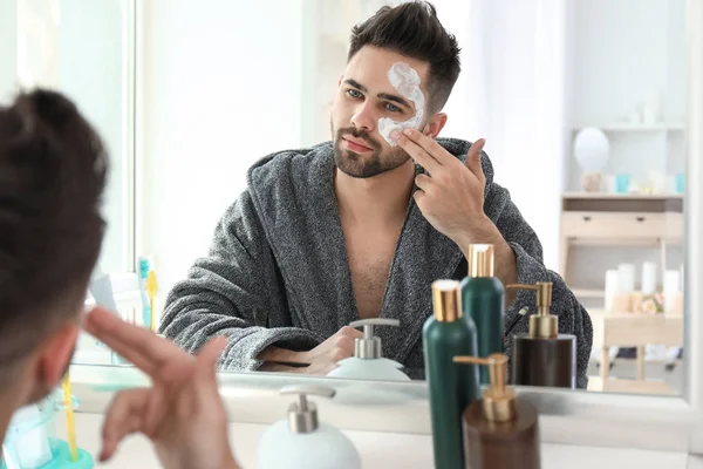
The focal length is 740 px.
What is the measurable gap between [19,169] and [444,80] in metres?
0.61

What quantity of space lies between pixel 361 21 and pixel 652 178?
383mm

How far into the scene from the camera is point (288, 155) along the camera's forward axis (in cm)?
95

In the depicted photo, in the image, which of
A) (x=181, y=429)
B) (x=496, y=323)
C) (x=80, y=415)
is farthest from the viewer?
(x=80, y=415)

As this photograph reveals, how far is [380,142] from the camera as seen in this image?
89cm

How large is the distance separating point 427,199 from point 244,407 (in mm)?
345

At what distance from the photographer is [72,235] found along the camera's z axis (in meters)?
0.37

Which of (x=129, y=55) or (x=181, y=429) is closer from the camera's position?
(x=181, y=429)

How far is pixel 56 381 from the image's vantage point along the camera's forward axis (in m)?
0.44

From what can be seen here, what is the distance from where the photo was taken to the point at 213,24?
0.99 meters

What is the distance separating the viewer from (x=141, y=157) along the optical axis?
99 cm

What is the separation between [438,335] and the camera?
642 millimetres

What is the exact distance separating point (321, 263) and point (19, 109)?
58cm

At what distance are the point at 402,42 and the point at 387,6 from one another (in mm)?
51

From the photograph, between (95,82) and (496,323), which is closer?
(496,323)

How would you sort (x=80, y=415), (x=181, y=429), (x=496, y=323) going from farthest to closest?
(x=80, y=415), (x=496, y=323), (x=181, y=429)

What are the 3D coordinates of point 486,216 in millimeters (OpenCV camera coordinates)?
(160, -21, 875)

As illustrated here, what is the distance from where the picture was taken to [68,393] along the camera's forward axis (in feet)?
2.84

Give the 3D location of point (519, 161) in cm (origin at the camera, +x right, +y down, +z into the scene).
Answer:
(20, -9, 87)

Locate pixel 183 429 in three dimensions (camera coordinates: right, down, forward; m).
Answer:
(-0.11, 0.13, 0.50)

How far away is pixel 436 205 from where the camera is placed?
0.88m

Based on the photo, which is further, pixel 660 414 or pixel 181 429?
pixel 660 414

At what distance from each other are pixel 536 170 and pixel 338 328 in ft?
0.99
